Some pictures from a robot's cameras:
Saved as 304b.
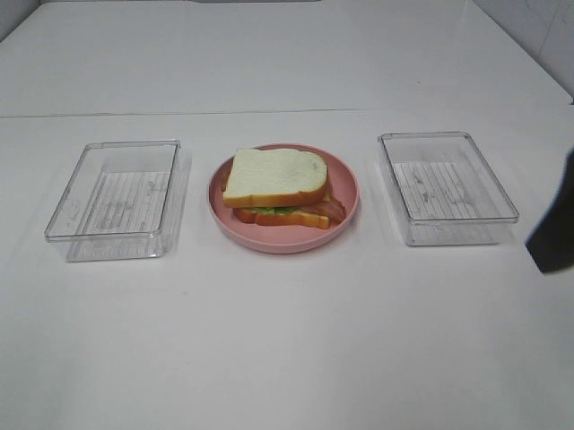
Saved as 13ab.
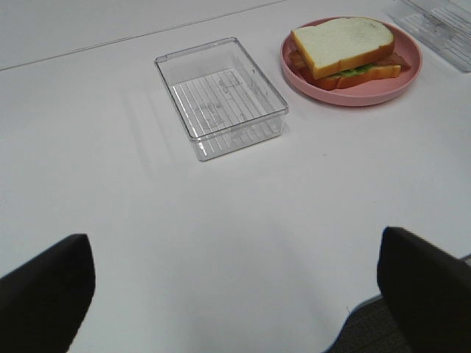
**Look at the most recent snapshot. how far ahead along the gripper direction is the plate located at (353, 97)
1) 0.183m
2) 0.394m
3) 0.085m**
2)

